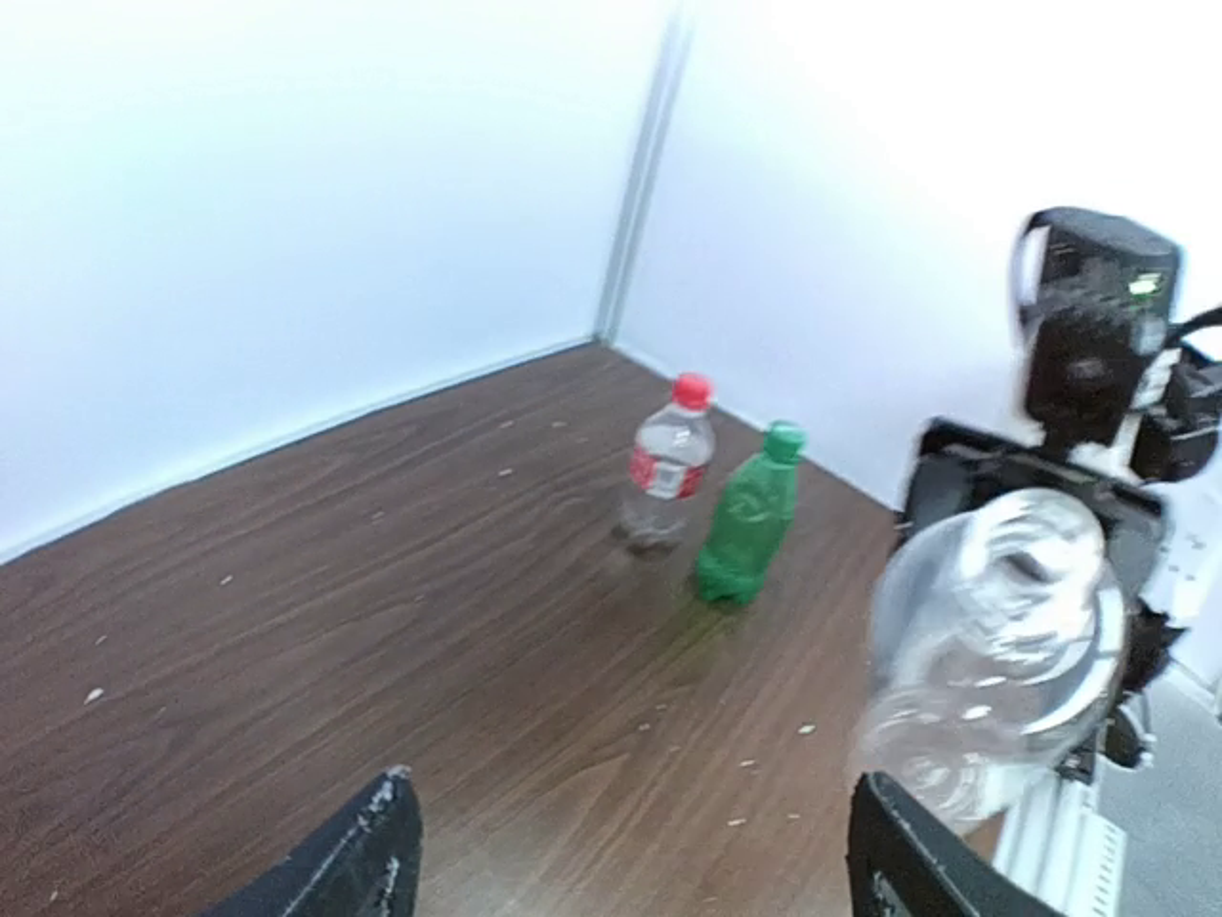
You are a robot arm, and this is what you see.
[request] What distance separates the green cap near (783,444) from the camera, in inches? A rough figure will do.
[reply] Somewhere near 18 in.
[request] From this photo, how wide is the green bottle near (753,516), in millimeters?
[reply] Something like 55 mm.
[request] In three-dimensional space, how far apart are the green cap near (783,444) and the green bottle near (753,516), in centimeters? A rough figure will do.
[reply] Around 6 cm, point to point.
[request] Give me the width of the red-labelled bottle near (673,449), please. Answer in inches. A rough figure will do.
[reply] Around 2 in across.
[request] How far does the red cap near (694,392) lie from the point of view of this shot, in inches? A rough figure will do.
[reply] Maybe 19 in.
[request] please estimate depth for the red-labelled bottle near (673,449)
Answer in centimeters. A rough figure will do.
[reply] It's 51 cm away.
